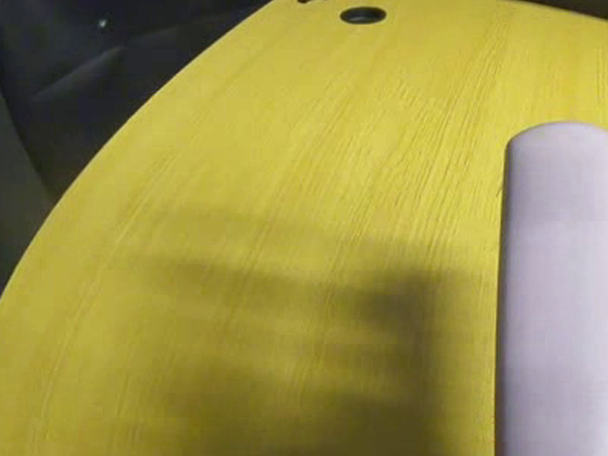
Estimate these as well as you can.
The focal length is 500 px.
Which lies at the greater depth: pixel (547, 115) or pixel (211, 383)?
pixel (547, 115)

Okay, pixel (525, 393) versus pixel (306, 387): which one's closer to the camera?
pixel (525, 393)

the depth at pixel (292, 381)? Report lengths in m. Number only.
0.274

Which is farther out, pixel (161, 383) or pixel (254, 51)?
pixel (254, 51)

Estimate the real-world distance between pixel (547, 115) and pixel (161, 383). Report lengths in m. Number only.
0.403

